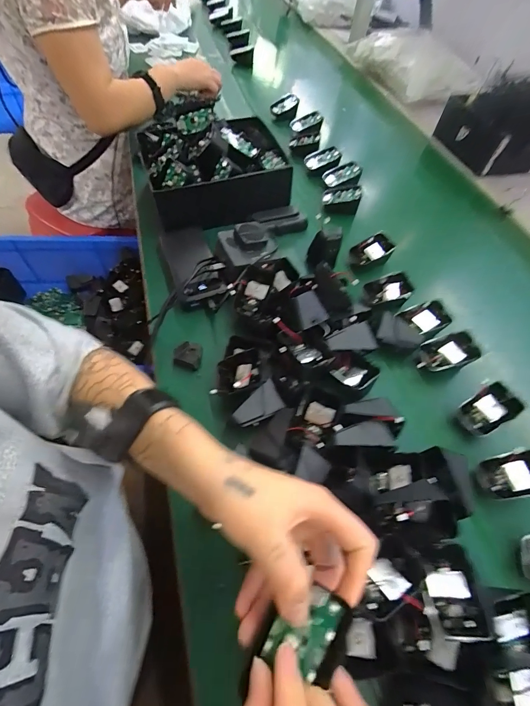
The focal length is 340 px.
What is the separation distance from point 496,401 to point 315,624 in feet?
1.156

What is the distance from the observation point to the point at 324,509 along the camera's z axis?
226mm

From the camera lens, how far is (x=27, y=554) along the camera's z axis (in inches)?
7.64

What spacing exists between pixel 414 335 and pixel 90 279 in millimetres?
798

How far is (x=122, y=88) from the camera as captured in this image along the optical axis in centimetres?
62.4

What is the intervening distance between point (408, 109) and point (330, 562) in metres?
1.240

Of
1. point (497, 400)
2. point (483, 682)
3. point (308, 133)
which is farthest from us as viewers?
point (308, 133)

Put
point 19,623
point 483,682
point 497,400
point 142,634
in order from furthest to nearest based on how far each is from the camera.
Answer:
point 497,400
point 142,634
point 483,682
point 19,623

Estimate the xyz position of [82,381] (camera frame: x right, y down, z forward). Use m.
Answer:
(-0.171, 0.027, 0.314)

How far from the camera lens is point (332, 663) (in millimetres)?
185

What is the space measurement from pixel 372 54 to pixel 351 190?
2.393ft

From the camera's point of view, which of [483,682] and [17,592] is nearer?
[17,592]

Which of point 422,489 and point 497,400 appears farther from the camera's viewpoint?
point 497,400

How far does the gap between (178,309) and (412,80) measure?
38.16 inches

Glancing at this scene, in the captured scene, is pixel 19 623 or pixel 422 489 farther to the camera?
pixel 422 489

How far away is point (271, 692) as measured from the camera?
0.546ft

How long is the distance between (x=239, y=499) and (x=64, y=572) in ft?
0.441

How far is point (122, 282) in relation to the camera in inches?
30.56

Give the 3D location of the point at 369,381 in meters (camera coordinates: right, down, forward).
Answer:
(0.122, 0.034, 0.393)

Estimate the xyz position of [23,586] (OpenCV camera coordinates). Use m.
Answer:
(-0.135, 0.130, 0.187)

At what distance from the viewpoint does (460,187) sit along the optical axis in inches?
31.00

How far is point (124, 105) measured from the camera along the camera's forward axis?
635 mm

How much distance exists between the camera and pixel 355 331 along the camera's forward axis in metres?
0.422
